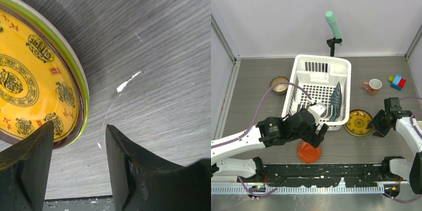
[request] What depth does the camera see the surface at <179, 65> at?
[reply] ~0.140 m
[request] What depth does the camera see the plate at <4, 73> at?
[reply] ~0.151 m
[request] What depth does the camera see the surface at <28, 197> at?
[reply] ~0.078 m
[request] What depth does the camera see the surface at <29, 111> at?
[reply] ~0.173 m
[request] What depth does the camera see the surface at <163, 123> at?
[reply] ~0.176 m
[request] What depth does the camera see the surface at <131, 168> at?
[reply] ~0.074 m
